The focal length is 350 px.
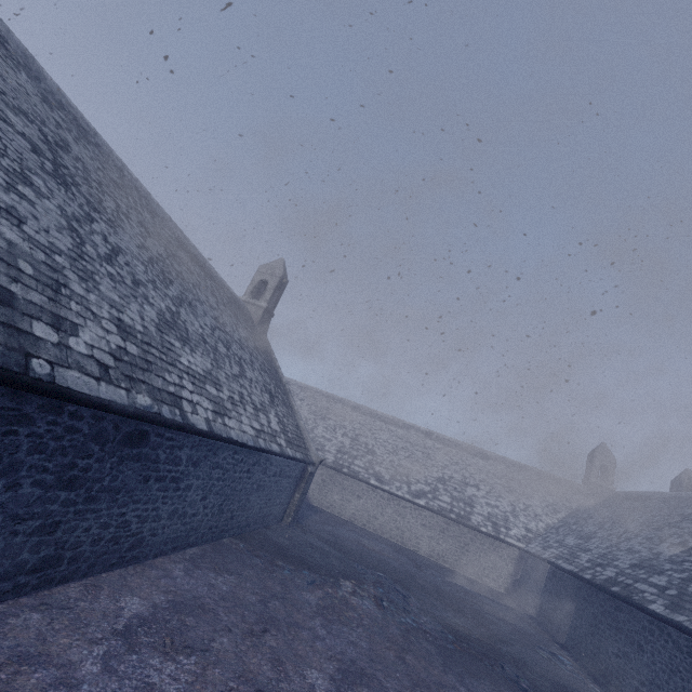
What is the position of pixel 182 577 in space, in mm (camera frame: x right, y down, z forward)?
(-3449, 4883, 7285)

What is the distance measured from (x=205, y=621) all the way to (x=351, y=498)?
19.7 m

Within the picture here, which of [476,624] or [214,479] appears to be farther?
[476,624]

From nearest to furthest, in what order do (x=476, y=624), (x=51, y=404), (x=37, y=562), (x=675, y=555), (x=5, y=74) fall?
(x=51, y=404) < (x=37, y=562) < (x=5, y=74) < (x=476, y=624) < (x=675, y=555)

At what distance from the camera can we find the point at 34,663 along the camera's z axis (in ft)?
13.2

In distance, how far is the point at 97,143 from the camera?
9844 mm

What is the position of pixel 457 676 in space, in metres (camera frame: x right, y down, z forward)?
(2.61, 7.69, 8.05)

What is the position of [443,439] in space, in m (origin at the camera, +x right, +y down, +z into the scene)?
(8.83, 8.44, 31.22)

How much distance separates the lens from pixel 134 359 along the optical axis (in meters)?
6.30

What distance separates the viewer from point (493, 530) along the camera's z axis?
22891 millimetres

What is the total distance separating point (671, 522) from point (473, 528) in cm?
1019

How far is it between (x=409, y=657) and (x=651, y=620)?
8883 mm

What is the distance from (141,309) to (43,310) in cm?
270

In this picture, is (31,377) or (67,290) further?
(67,290)

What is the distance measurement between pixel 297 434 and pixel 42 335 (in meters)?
13.2

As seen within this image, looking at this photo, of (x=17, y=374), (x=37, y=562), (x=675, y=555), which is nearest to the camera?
(x=17, y=374)

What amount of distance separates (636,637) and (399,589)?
7.68 meters

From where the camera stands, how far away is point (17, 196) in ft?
17.4

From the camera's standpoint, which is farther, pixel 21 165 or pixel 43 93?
pixel 43 93

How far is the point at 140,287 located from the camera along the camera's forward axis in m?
7.84

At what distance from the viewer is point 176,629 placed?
561 centimetres

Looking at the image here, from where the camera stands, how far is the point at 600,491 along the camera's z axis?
90.8 feet

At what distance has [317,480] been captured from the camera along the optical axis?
25500 mm
